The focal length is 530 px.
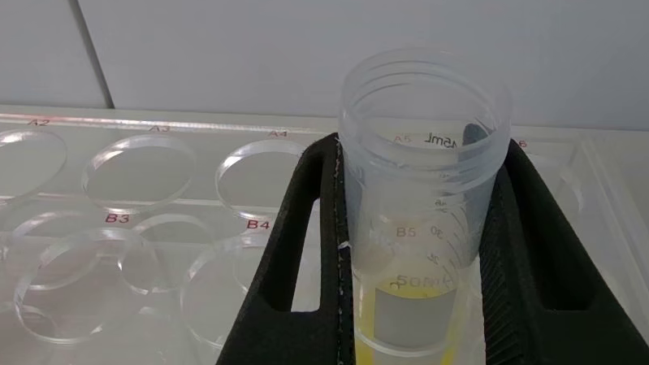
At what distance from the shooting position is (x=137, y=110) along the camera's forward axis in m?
0.289

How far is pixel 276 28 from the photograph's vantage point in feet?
0.818

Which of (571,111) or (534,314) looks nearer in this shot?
(534,314)

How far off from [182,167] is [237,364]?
167 mm

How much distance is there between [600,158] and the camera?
10.11 inches

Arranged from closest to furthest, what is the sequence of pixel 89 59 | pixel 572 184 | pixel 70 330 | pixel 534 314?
pixel 534 314 → pixel 70 330 → pixel 572 184 → pixel 89 59

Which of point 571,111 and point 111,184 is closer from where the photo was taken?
point 111,184

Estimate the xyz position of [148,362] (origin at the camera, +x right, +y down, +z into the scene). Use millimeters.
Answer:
(-56, 58, 176)

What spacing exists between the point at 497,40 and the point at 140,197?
0.178 m

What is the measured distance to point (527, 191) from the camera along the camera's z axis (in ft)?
0.395

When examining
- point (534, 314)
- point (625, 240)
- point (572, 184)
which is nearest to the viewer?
point (534, 314)

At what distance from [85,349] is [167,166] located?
0.295 feet

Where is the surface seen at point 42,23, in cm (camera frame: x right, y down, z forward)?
(-13.2, -7.5, 25.7)

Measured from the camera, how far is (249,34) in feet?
0.829

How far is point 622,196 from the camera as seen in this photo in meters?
0.239

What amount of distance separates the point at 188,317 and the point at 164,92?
0.448 feet

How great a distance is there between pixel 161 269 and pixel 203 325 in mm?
28

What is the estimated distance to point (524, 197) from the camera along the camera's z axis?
4.75 inches

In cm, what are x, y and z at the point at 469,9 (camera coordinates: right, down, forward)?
(6.6, -7.9, 23.6)

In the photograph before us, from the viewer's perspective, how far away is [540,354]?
0.274 feet

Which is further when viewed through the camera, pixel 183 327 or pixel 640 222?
pixel 640 222

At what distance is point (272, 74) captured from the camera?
26.8 centimetres
